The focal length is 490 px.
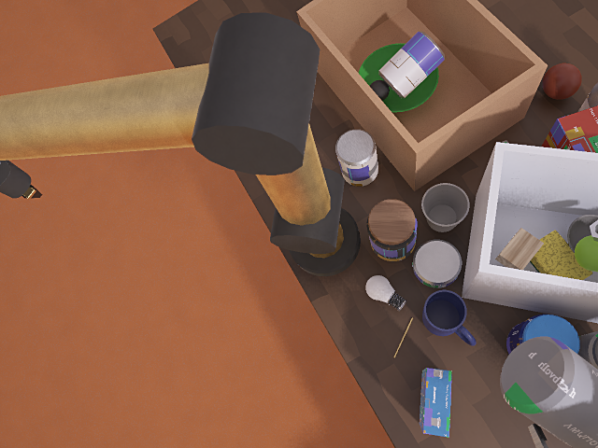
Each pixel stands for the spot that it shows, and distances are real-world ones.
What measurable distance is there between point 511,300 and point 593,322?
15.5 cm

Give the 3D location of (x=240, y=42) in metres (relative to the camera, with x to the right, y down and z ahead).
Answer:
(-0.052, -0.162, 0.435)

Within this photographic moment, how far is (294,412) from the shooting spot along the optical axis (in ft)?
5.353

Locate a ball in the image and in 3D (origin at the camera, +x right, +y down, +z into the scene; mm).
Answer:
(562,81), at (487, -264, 903)

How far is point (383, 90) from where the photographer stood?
987mm

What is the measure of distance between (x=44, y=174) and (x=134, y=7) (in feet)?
2.968

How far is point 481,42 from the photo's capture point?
0.908m

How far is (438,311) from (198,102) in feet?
1.992

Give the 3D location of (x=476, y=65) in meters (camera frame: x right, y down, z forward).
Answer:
(0.354, -0.317, 0.976)

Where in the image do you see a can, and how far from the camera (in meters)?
[357, 157], 0.885 meters

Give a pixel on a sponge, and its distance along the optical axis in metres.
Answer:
(558, 259), 0.832 metres

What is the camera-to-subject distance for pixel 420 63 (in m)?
0.913

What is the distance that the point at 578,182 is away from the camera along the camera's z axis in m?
0.762

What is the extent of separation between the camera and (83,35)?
235.6 cm

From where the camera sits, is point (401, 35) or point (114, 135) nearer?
point (114, 135)

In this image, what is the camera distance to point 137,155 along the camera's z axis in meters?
2.078

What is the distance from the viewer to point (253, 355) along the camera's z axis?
1718 millimetres

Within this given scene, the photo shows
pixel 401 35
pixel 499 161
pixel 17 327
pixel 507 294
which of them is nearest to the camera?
pixel 499 161

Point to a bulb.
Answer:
(384, 291)

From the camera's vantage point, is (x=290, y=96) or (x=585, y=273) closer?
(x=290, y=96)

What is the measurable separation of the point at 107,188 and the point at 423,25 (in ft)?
4.895
